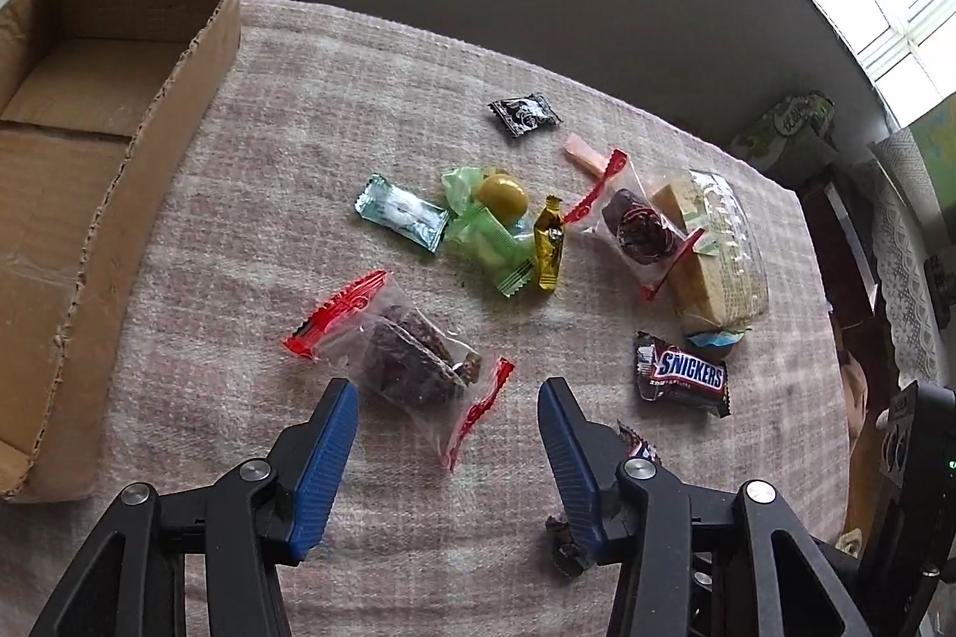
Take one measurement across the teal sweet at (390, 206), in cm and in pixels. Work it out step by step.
Physical size: about 4.4 cm
Endpoints: (362, 192), (444, 233)
Size in the image = sqrt((444 - 362)^2 + (233 - 192)^2) = 92 px
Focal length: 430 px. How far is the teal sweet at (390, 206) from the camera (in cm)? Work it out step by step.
Depth = focal length * physical size / size in the image = 430 * 4.4 / 92 = 20.6 cm
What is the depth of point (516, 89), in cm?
27.1
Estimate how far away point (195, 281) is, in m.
0.159
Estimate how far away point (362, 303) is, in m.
0.173
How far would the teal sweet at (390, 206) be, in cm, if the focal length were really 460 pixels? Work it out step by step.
Depth = focal length * physical size / size in the image = 460 * 4.4 / 92 = 22.0 cm
